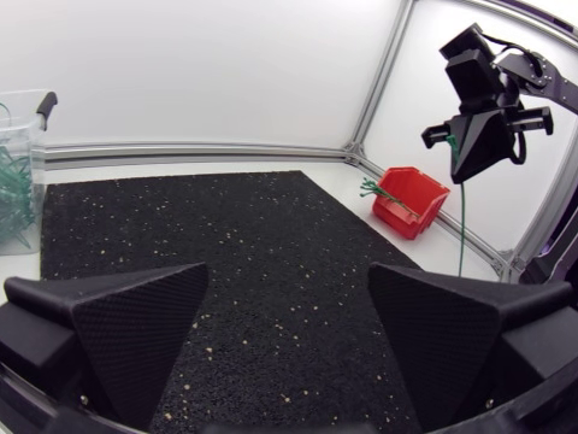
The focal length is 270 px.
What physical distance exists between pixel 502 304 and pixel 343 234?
0.486m

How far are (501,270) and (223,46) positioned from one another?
957 millimetres

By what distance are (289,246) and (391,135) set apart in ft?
2.265

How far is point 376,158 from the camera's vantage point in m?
0.975

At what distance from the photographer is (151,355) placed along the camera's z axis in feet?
0.212

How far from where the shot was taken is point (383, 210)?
638mm

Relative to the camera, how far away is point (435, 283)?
0.212 feet

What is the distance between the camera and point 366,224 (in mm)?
587

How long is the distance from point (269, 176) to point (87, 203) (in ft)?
1.331

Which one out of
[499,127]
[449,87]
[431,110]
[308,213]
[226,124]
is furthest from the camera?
[431,110]

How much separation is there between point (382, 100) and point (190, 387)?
101.3cm

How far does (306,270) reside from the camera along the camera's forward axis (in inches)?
15.70

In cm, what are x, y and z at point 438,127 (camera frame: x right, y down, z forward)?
(17.7, -10.3, 27.4)

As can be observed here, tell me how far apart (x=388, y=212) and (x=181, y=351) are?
54.3cm

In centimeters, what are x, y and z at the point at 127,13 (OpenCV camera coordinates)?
(-30.7, -37.3, 33.7)

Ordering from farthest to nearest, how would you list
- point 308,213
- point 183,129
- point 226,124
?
point 226,124 > point 183,129 > point 308,213

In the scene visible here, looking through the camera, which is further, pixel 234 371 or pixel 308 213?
pixel 308 213

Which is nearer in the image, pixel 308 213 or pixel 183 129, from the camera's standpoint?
pixel 308 213

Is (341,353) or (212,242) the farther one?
(212,242)

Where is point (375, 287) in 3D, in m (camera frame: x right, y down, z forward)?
(0.034, 0.028, 0.102)

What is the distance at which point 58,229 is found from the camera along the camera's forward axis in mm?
275

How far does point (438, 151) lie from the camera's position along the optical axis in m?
0.792

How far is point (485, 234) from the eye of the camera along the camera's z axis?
709 mm
